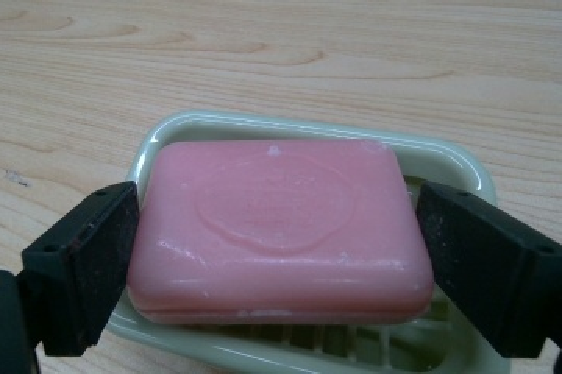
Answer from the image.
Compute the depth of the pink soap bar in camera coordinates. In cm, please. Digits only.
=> 7.6
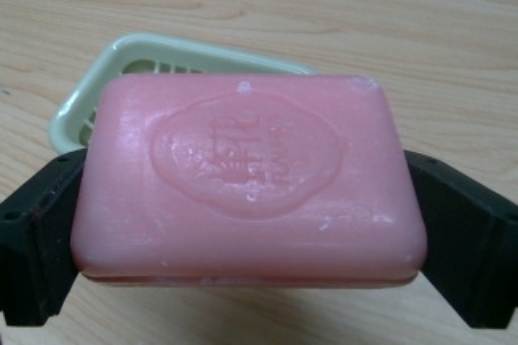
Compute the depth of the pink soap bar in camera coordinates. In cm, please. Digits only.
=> 7.6
